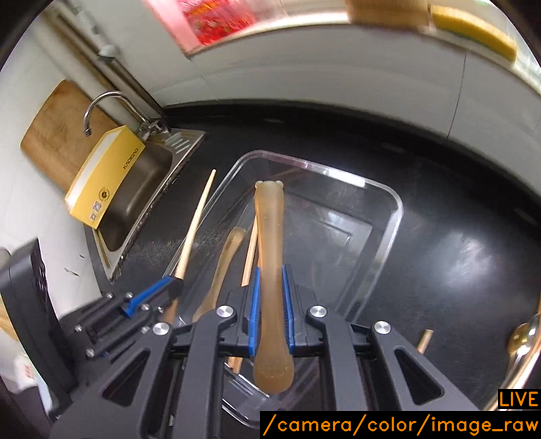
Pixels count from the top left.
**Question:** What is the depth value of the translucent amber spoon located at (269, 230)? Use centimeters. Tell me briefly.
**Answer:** The translucent amber spoon located at (269, 230) sits about 13.2 centimeters away.

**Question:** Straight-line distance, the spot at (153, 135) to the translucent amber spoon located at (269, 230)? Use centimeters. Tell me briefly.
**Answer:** Straight line: 55.7 centimeters.

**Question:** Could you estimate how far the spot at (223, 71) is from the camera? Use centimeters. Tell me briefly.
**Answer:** The camera is 30.6 centimeters from the spot at (223, 71).

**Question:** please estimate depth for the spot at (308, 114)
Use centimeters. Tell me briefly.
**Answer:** Its depth is about 29.7 centimeters.

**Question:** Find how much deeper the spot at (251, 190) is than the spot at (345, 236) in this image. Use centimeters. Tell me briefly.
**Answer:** That's about 6.3 centimeters.

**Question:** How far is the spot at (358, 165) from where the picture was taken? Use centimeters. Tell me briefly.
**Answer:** Maybe 25.5 centimeters.

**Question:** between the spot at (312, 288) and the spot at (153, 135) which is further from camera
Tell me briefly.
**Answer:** That would be the spot at (153, 135).

